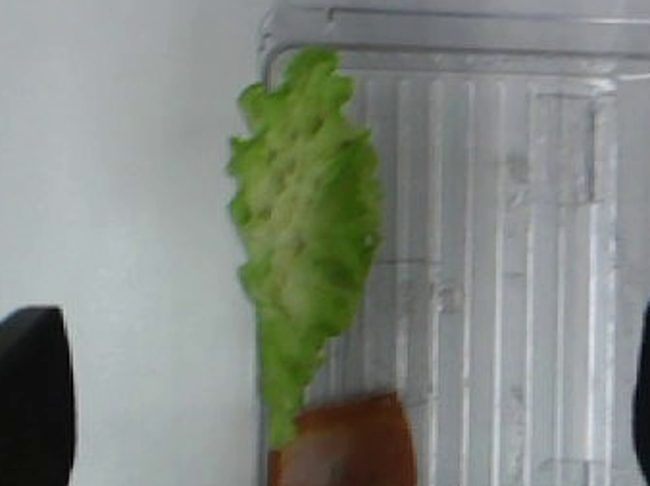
<question>How far does the camera sit from the spot at (125, 108)? Give it in cm. A rough figure will do.</question>
<answer>31 centimeters</answer>
<question>What depth would a depth sensor at the camera report for the spot at (560, 22)? Give it in cm. A rough figure will do.</question>
<answer>32 centimeters</answer>
<question>depth from camera for the spot at (395, 385)
Give it in cm. A rough figure will do.</question>
<answer>33 centimeters</answer>
<question>From this vantage point, how far off is the spot at (164, 262)? Give it in cm. A rough figure will do.</question>
<answer>32 centimeters</answer>
<question>the depth at the spot at (381, 377)? Give it in cm. A rough figure will do.</question>
<answer>33 centimeters</answer>
